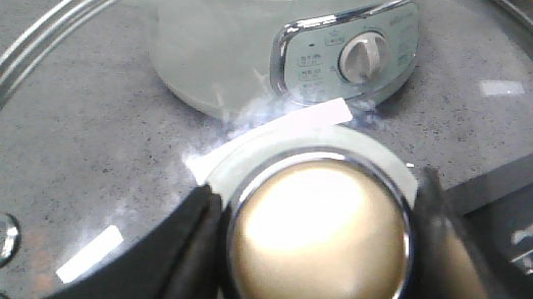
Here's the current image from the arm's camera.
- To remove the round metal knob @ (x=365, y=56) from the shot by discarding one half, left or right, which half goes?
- Right.
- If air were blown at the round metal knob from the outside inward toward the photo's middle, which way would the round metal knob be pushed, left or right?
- Left.
